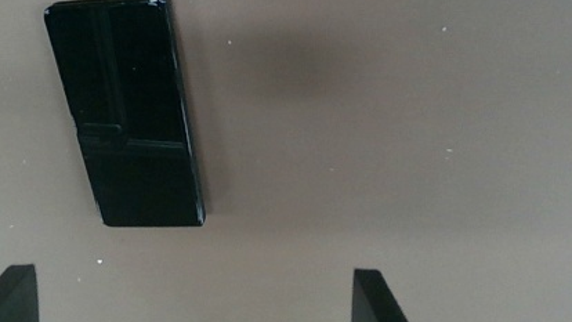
can u tell if the phone is left or right of gripper
A: left
B: right
Answer: A: left
What's the approach distance from the fingertips to the phone?
A: 0.09 metres
B: 0.16 metres
Answer: B: 0.16 metres
In the eye-in-hand camera, how far vertically is the phone from the gripper's approach line?
A: 0.03 metres down
B: 0.03 metres up
Answer: B: 0.03 metres up
